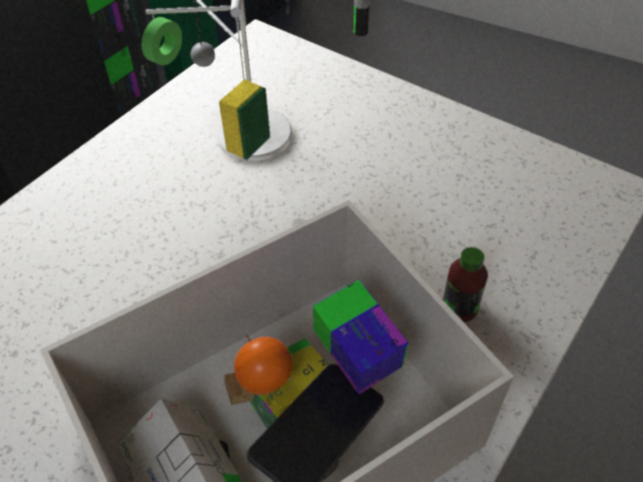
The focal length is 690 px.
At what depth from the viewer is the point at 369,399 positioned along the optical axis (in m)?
0.775

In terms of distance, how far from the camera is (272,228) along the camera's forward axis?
107.4 cm

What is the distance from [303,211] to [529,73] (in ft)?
6.507

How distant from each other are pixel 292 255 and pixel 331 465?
0.899 ft

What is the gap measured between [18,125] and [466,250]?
134.0 cm

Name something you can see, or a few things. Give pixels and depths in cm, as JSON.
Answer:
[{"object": "sponge", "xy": [245, 119], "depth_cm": 95.3}, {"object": "block", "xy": [236, 390], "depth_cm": 82.6}, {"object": "ball", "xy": [203, 54], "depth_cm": 118.8}, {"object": "bottle", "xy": [466, 284], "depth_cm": 89.8}]

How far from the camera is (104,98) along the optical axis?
1.979 m

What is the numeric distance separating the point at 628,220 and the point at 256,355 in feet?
2.153

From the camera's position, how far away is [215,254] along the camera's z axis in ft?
3.413

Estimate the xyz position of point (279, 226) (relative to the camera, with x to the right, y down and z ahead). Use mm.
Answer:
(-65, -23, 1076)

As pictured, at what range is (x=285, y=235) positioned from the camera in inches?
33.08

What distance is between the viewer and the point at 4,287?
1.004 metres

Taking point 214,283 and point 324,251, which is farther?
point 324,251

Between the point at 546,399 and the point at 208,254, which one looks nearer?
the point at 208,254

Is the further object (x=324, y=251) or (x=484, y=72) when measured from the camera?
(x=484, y=72)

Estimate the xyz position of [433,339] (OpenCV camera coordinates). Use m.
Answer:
(0.134, 0.118, 0.825)

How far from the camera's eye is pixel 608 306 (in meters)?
2.043

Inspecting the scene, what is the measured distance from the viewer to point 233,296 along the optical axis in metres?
0.864
